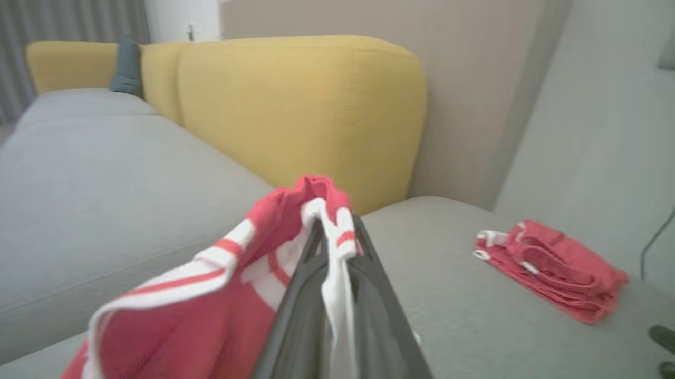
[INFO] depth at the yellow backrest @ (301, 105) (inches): 21.4
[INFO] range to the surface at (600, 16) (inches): 22.7
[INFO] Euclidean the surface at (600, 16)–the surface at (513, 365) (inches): 33.2
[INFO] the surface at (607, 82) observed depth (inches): 23.5
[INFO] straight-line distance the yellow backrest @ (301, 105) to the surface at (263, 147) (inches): 8.1
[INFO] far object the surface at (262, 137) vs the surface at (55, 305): surface at (262, 137)
